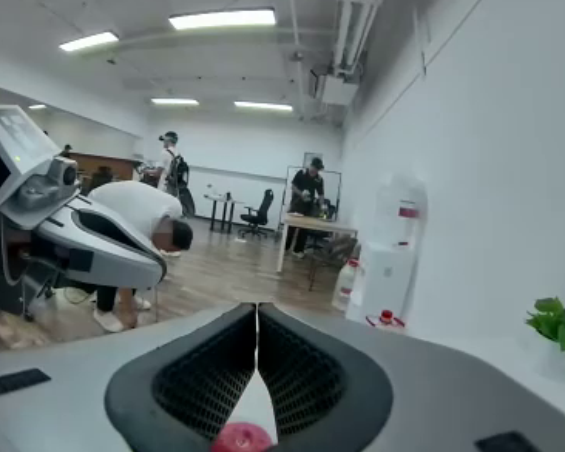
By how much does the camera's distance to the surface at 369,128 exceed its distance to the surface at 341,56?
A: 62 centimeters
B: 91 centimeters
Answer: A
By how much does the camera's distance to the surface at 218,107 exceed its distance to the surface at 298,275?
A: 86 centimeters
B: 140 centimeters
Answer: B
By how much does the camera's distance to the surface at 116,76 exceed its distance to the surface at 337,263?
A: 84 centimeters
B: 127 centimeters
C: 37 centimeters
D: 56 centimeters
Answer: A
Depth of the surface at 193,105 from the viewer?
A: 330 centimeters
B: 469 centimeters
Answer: B
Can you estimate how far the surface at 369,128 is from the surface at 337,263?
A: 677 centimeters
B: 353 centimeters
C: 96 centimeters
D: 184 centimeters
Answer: D
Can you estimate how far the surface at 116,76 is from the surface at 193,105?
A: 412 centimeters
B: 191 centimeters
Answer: B
